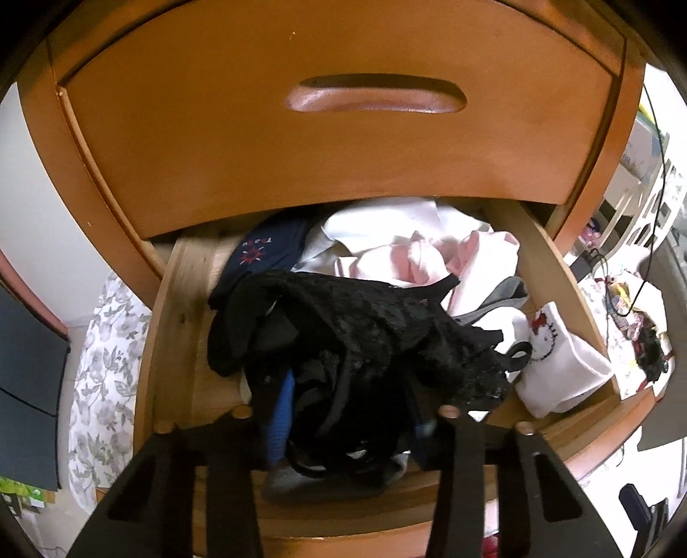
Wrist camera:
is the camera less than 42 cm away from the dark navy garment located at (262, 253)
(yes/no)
yes

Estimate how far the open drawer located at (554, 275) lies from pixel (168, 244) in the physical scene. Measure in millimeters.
~363 mm

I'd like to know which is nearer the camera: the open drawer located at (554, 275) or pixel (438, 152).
Pixel (438, 152) is nearer.

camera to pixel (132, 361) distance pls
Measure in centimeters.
37.9 cm from the camera.

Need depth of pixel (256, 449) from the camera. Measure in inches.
The camera is 2.5 in from pixel (256, 449).

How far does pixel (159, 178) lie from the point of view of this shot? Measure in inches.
4.9 in, roughly.

